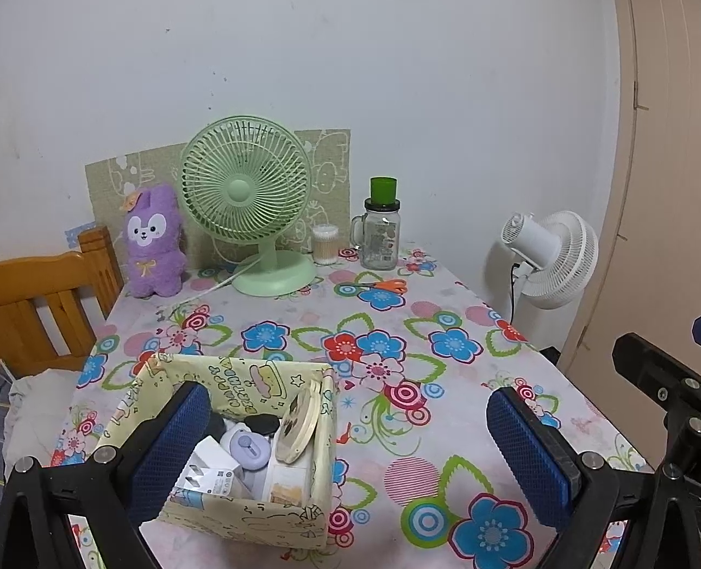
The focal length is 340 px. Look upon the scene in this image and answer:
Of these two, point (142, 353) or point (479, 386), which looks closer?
point (479, 386)

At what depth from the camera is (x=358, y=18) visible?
554mm

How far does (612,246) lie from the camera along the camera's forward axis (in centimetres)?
101.0

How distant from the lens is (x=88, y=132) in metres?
0.489

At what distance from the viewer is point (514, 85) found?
720 millimetres

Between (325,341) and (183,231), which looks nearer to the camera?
(325,341)

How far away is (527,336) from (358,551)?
1.275 metres

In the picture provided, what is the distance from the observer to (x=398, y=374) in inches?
16.99

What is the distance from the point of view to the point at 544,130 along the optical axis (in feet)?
2.670

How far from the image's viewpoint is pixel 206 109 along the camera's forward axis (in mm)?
567

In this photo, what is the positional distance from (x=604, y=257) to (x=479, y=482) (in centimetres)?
122.5

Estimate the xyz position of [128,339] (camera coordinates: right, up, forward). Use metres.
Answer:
(-0.380, -0.093, 0.477)

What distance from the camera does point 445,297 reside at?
0.602 meters

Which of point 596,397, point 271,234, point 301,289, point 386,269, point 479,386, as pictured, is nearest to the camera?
point 479,386

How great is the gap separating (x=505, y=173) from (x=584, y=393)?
1.102 m

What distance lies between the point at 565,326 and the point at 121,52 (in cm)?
185.2

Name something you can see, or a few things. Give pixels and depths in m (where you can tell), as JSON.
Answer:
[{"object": "white charger", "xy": [212, 471], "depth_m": 0.233}, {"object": "glass jar", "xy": [380, 240]}, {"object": "round tin", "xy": [295, 428], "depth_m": 0.266}, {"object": "yellow fabric box", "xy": [244, 509], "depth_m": 0.178}, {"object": "green fan", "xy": [248, 197], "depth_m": 0.475}, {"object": "lilac case", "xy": [250, 449], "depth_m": 0.282}]

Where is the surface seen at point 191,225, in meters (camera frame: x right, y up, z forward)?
(-0.348, 0.130, 0.666)
